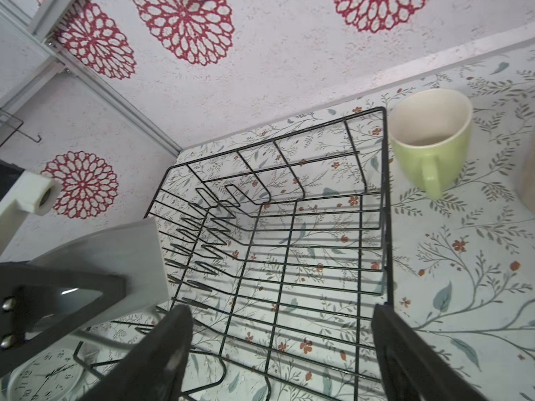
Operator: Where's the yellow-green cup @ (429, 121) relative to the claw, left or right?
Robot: right
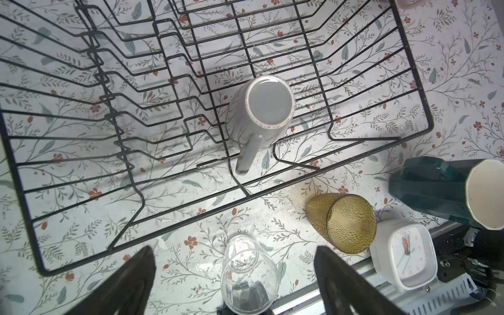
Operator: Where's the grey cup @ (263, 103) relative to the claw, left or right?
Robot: right
